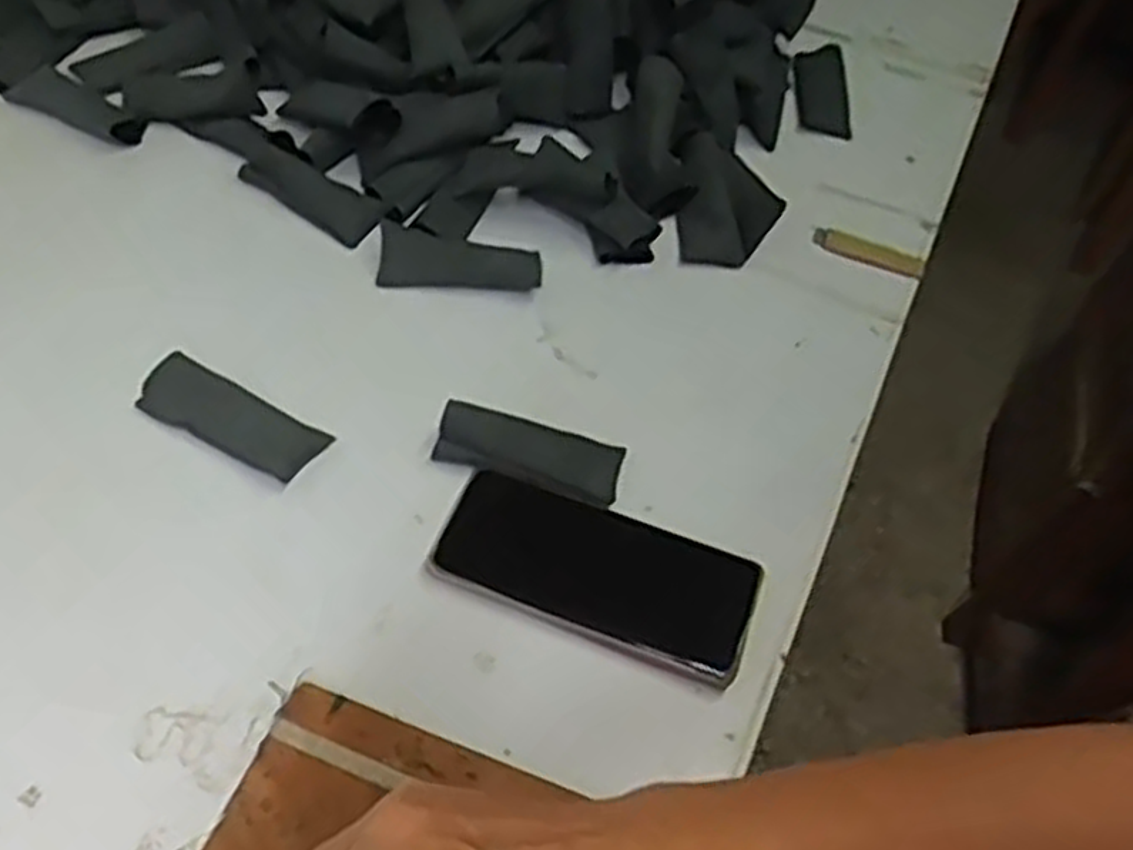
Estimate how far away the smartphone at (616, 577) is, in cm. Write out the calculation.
Edge pixels: (451, 517), (748, 630)
Real size across the view: about 16.2 cm
Size in the image = sqrt((748 - 451)^2 + (630 - 517)^2) = 318 px
Focal length: about 1020 px
Depth = focal length * real size / size in the image = 1020 * 16.2 / 318 = 52.0 cm
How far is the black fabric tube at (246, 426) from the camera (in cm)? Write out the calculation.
Edge pixels: (149, 373), (311, 463)
Real size across the view: about 10.1 cm
Size in the image = sqrt((311 - 149)^2 + (463 - 373)^2) = 185 px
Depth = focal length * real size / size in the image = 1020 * 10.1 / 185 = 55.7 cm
